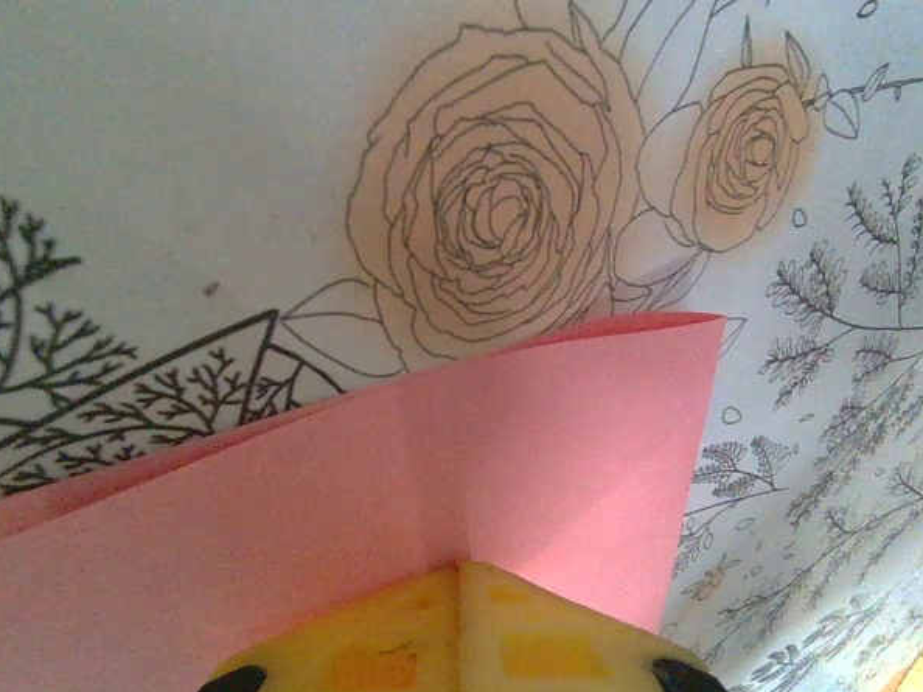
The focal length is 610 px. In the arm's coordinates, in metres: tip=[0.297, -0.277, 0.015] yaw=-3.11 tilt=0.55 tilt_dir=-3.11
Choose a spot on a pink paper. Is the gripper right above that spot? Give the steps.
Pink paper: pixel (539, 459)
Spot straight below the gripper: (456, 594)
Gap right in the image ~ 0.014 m
Gap up in the image ~ 0.022 m
Image right, in the arm's axes = (cos(yaw), sin(yaw)) = (cos(-3.11), sin(-3.11)) = (-1.000, -0.032)
Image up, in the arm's axes = (-sin(yaw), cos(yaw)) = (0.032, -1.000)
Move = gap right * image right + gap up * image up = 0.014 * (-1.000, -0.032) + 0.022 * (0.032, -1.000) = (-0.013, -0.022) m
Goal = tip + move = (0.297, -0.277) + (-0.013, -0.022) = (0.284, -0.299) m
Length of the move = sqrt((-0.013)**2 + (-0.022)**2) = 0.026 m
Lined up (within 0.02 m)? 0.026 >= 0.02, so no
